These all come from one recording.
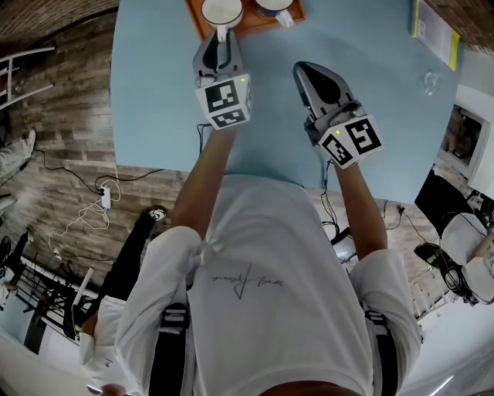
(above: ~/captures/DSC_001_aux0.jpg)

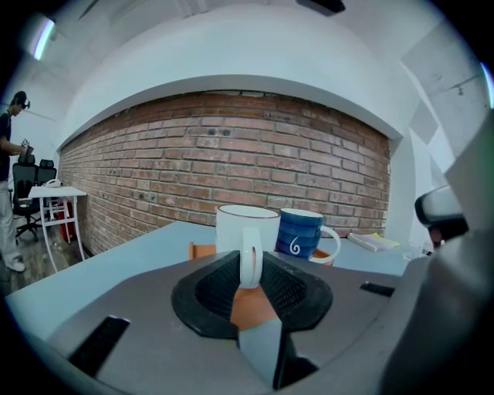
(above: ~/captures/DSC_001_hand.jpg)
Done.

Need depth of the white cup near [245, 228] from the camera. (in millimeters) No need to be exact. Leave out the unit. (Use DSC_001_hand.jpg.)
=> 108
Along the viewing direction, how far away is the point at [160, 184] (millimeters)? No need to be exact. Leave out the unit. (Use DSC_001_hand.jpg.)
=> 508
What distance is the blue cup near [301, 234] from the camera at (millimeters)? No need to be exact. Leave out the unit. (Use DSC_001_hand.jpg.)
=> 151
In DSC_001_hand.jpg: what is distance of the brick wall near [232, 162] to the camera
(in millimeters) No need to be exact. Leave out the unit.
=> 496
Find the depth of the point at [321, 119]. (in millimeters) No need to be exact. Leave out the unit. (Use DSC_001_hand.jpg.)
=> 476
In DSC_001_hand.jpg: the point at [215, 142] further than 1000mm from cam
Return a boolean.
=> False
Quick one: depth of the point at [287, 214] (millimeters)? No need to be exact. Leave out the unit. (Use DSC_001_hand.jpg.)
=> 167
